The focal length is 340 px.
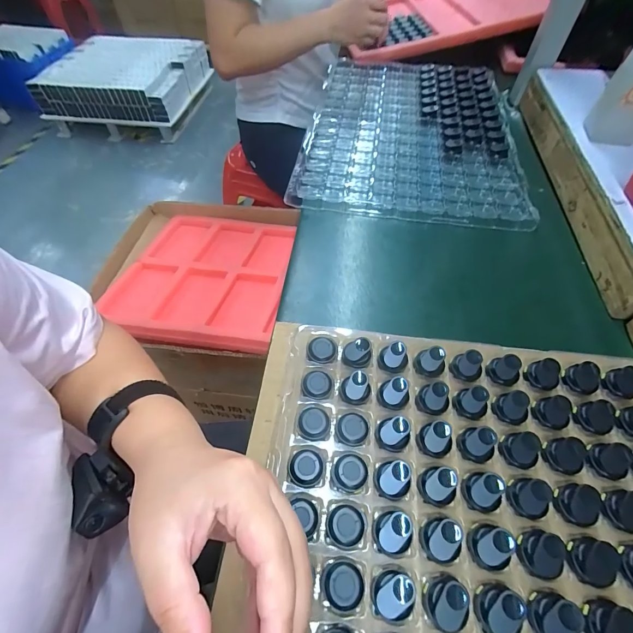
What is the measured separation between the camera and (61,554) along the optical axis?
21.3cm

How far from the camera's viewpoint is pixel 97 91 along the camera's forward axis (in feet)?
6.063

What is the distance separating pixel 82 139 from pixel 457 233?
2.519 metres

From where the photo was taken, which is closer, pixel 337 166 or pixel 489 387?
pixel 489 387

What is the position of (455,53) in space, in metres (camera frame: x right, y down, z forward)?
(0.302, -0.570, 0.730)

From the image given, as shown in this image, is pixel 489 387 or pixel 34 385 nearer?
pixel 34 385

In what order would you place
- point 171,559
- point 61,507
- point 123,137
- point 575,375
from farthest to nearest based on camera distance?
point 123,137, point 575,375, point 61,507, point 171,559

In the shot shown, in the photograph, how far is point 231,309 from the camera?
2.084 ft

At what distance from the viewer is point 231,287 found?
26.98 inches

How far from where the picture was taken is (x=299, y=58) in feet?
2.276

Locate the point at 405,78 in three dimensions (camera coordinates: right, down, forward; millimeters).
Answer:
(183, -490, 694)

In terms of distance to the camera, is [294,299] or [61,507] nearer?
[61,507]

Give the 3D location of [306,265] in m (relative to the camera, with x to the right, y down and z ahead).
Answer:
(-0.012, -0.066, 0.432)

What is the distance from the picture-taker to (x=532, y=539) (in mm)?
256

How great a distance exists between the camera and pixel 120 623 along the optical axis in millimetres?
279

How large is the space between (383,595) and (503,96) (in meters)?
0.827

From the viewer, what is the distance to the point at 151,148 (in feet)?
6.605

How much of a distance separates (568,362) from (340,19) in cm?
70.0

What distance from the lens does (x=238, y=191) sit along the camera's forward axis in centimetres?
108.6

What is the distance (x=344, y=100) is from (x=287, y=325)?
20.59 inches

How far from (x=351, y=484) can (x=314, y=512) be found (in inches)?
1.40

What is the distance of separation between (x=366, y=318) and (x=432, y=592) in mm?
243

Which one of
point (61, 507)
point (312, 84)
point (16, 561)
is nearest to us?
point (16, 561)
